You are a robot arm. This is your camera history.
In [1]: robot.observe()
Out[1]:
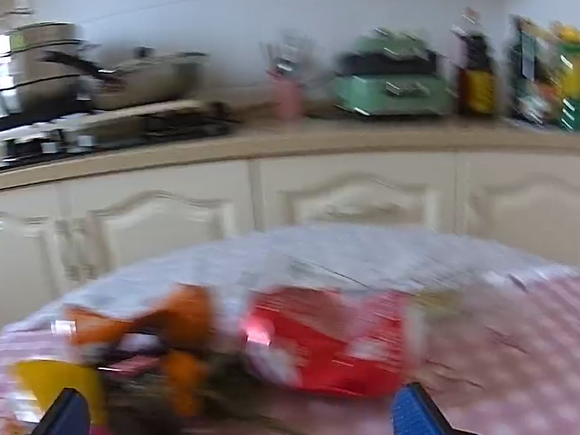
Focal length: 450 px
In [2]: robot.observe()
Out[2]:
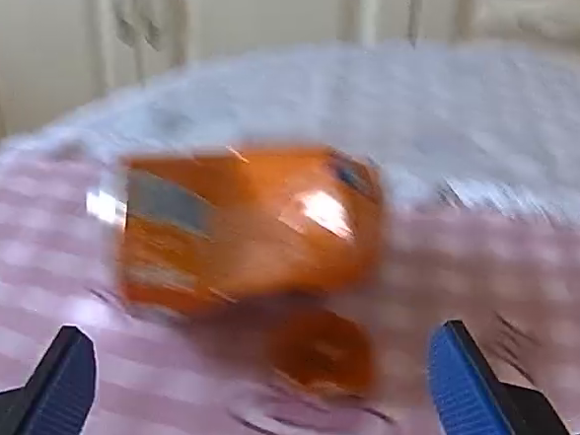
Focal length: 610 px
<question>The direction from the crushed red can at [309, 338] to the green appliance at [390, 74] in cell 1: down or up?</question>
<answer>Up.</answer>
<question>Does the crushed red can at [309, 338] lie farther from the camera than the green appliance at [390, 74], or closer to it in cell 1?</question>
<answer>Closer.</answer>
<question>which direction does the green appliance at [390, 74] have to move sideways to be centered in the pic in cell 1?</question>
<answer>Left.</answer>
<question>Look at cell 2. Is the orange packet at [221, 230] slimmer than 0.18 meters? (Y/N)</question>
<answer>Y.</answer>
